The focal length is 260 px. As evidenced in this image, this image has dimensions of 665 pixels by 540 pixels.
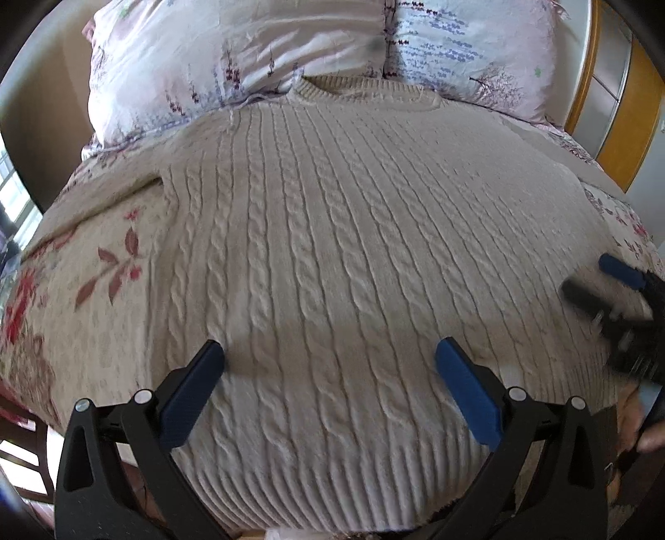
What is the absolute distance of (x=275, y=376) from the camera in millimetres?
104

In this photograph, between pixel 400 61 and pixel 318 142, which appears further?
pixel 400 61

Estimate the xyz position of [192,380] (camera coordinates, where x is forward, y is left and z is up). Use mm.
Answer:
(77, 50, -39)

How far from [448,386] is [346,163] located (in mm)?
177

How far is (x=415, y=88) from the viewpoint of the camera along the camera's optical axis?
318 millimetres

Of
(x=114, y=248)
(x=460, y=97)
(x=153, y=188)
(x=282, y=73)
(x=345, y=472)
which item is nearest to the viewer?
(x=345, y=472)

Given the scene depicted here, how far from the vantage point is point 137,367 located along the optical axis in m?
0.107

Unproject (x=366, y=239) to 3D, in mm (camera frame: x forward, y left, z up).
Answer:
(148, -21, 19)

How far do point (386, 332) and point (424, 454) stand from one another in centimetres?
6.1

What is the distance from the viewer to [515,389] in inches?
2.45

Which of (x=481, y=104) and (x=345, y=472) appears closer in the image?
(x=345, y=472)

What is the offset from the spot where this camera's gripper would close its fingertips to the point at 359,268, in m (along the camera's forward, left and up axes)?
(0.006, -0.015, 0.037)

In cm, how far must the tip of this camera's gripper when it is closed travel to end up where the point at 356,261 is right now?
4.4

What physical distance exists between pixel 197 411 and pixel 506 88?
0.600m

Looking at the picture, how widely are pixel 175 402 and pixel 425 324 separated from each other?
112 millimetres

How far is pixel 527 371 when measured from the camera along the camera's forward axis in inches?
3.81

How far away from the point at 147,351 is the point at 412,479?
142 millimetres

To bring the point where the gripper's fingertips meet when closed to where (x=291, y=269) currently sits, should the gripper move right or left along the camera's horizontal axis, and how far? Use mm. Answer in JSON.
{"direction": "left", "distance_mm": 21}

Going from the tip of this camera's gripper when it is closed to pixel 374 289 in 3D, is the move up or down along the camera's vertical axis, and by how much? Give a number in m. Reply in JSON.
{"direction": "up", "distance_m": 0.026}

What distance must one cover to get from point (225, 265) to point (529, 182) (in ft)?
0.953

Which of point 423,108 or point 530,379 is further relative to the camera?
point 423,108

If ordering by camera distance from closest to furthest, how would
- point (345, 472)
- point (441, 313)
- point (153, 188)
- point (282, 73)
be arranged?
1. point (345, 472)
2. point (441, 313)
3. point (153, 188)
4. point (282, 73)

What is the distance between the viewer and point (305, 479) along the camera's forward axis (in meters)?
0.079

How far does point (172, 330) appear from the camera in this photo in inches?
4.43

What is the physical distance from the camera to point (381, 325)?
4.63 inches

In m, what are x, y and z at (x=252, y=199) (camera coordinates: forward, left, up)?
(0.170, 0.055, 0.051)

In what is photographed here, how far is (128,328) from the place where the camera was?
0.395 feet
